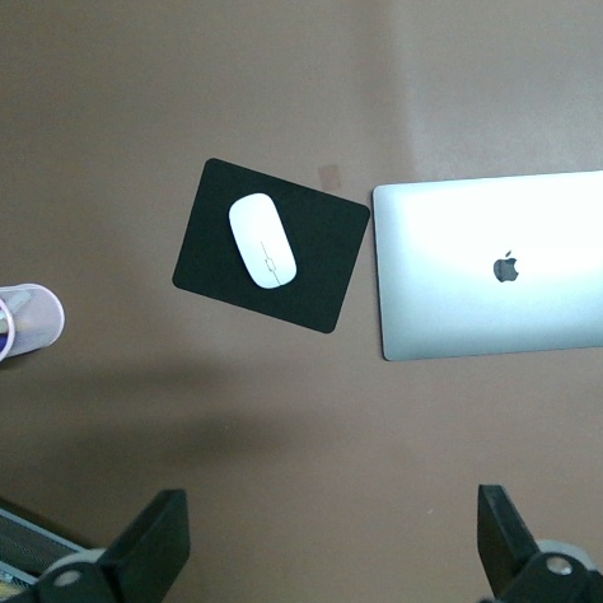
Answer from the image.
In the wrist camera frame, the gripper points at the white mouse at (265,248) by going up.
With the gripper as reference, the white mouse at (265,248) sits to the left.
